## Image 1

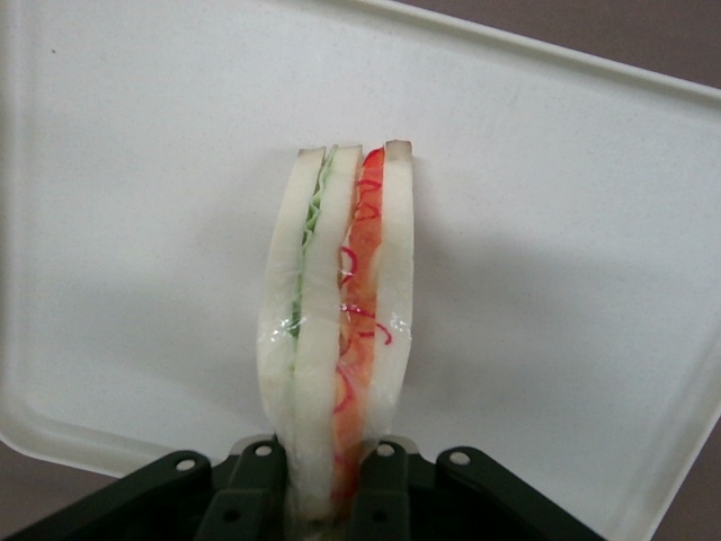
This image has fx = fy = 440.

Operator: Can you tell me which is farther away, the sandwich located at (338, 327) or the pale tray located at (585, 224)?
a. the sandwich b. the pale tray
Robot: b. the pale tray
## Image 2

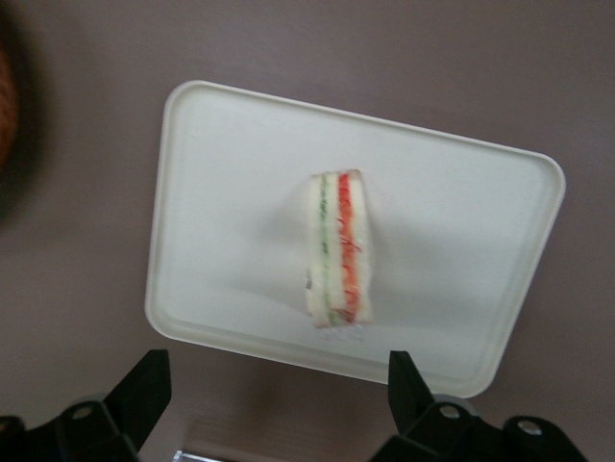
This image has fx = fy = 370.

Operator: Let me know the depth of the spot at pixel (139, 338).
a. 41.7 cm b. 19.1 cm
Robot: a. 41.7 cm
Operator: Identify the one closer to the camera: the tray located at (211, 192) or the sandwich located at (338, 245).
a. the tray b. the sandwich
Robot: b. the sandwich
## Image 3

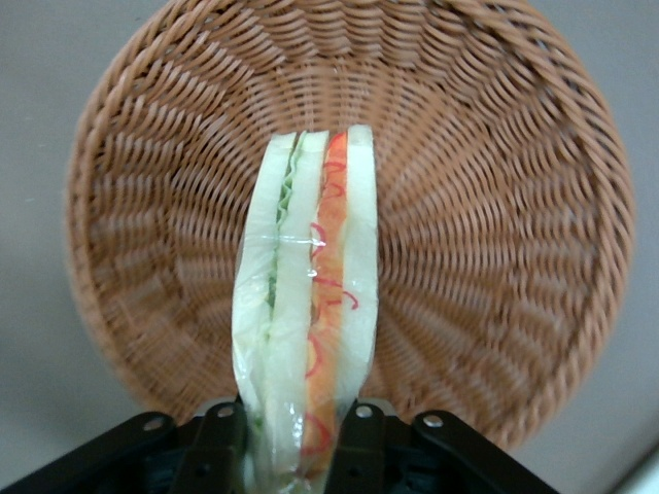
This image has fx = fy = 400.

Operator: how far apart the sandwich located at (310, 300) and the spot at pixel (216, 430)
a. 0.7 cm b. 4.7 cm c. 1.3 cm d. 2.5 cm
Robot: b. 4.7 cm
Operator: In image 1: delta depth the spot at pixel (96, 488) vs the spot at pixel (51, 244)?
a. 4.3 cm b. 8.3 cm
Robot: a. 4.3 cm
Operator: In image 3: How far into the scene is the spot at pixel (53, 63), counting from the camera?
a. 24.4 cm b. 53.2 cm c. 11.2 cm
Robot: a. 24.4 cm
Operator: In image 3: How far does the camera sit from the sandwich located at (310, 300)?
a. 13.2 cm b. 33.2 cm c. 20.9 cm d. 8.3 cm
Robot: a. 13.2 cm
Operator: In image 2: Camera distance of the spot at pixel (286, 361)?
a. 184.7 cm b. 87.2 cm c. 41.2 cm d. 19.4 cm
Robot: c. 41.2 cm
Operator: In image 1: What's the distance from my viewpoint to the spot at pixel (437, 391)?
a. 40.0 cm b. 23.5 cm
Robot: b. 23.5 cm
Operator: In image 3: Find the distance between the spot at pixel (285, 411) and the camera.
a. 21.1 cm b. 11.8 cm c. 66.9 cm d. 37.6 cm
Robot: b. 11.8 cm
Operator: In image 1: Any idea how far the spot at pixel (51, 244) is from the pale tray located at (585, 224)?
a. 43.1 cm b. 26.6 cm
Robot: b. 26.6 cm
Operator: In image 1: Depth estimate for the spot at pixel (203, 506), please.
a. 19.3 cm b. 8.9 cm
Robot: b. 8.9 cm
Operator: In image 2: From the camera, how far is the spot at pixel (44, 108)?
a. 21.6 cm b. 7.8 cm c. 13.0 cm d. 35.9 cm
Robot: d. 35.9 cm
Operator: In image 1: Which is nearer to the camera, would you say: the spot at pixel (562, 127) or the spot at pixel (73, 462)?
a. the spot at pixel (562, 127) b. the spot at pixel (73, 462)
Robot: a. the spot at pixel (562, 127)
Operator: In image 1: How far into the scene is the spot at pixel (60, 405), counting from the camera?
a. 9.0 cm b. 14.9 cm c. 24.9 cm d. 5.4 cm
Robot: c. 24.9 cm
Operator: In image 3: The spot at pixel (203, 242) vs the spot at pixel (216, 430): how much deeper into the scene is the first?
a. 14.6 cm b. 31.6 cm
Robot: a. 14.6 cm
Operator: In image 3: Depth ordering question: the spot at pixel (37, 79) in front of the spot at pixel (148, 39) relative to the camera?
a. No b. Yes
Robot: a. No
